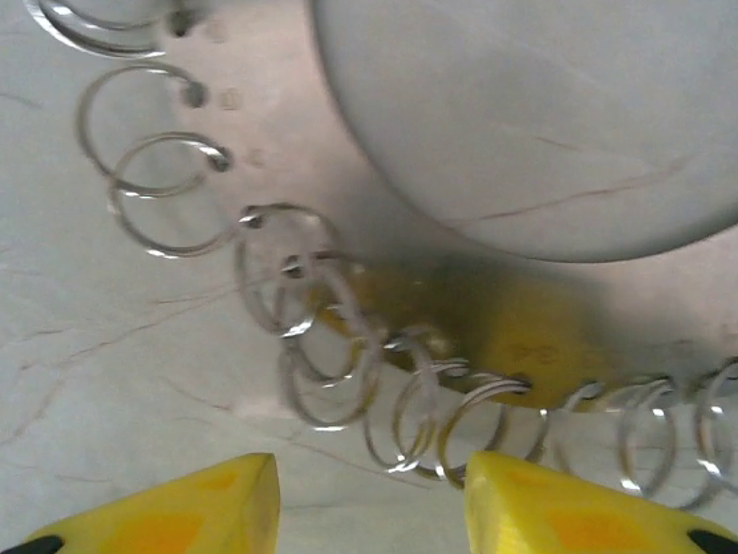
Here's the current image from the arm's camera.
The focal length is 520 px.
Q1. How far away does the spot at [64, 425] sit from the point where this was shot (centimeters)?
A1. approx. 11.9 centimeters

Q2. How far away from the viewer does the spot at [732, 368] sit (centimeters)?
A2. approx. 9.0 centimeters

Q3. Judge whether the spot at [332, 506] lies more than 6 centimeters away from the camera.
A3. yes

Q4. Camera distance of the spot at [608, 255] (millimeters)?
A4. approx. 88 millimeters

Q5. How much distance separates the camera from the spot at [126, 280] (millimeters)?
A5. approx. 105 millimeters

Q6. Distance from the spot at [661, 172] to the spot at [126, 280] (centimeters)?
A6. approx. 10.0 centimeters

